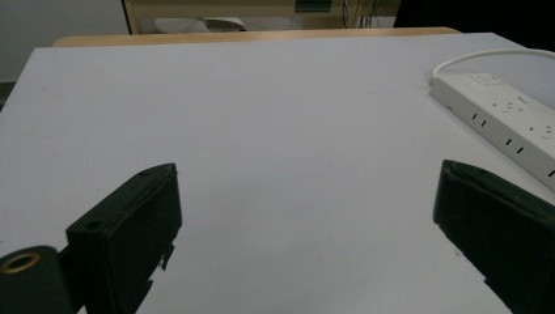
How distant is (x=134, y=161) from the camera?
0.710 ft

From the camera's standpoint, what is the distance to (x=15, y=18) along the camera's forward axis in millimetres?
1005

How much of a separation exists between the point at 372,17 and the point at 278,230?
161.7 centimetres

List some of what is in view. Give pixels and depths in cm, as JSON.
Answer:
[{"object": "strip", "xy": [503, 121], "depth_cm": 27.5}]

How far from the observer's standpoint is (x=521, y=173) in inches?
10.06

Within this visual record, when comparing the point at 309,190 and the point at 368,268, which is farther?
the point at 309,190

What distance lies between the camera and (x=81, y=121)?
0.807 ft

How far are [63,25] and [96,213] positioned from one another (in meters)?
1.38

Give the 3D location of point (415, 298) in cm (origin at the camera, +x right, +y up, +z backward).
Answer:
(8.0, -8.2, -16.1)

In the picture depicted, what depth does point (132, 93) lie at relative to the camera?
286 mm

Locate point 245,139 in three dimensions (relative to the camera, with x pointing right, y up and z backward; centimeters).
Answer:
(-2.7, 1.5, -25.1)

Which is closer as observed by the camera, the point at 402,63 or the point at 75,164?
the point at 75,164

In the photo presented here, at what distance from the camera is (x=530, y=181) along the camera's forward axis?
248 mm

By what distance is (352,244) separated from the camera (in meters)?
0.18

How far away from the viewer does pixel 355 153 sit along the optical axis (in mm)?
252

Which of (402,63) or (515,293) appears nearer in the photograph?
(515,293)

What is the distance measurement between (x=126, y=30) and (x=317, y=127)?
1257mm

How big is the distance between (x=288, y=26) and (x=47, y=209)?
71.44 inches
